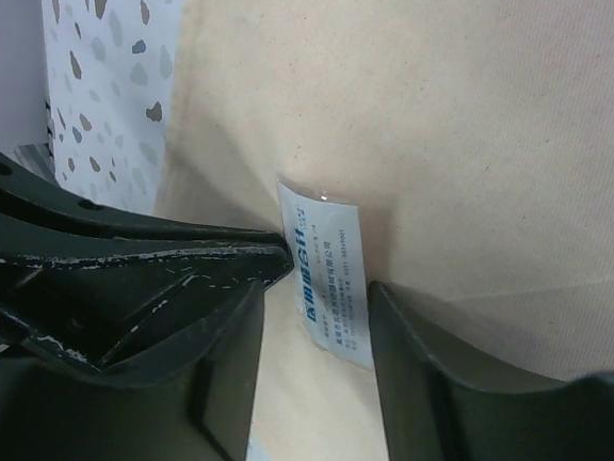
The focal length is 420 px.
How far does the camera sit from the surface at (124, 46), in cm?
23.5 cm
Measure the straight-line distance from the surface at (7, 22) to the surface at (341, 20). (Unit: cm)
38.1 cm
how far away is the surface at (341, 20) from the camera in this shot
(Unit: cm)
12.7 cm
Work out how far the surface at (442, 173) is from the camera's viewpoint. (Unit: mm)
116 mm
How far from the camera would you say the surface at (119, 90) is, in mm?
254 mm
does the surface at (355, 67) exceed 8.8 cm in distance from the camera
Yep
